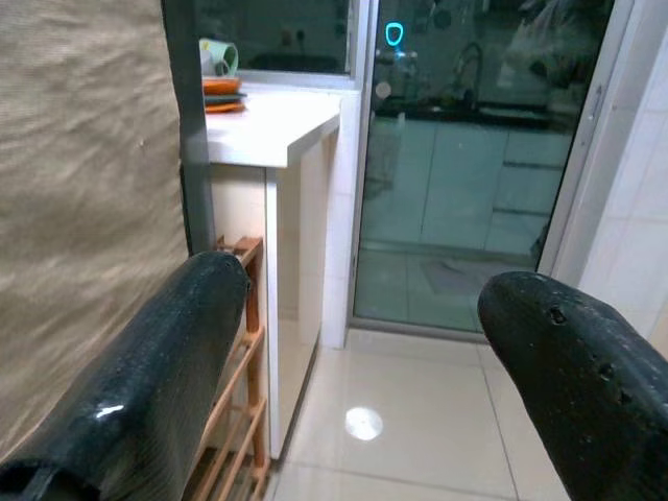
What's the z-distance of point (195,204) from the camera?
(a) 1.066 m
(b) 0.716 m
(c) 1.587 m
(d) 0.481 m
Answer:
(d)
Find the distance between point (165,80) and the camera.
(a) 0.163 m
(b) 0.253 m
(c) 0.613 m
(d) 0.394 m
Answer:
(d)
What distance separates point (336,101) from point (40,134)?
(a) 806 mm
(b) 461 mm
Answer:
(a)
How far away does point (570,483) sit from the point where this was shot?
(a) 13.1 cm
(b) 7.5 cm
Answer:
(b)
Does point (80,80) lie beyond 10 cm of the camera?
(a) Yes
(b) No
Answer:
(a)
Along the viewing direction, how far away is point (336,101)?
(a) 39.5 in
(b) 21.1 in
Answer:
(a)
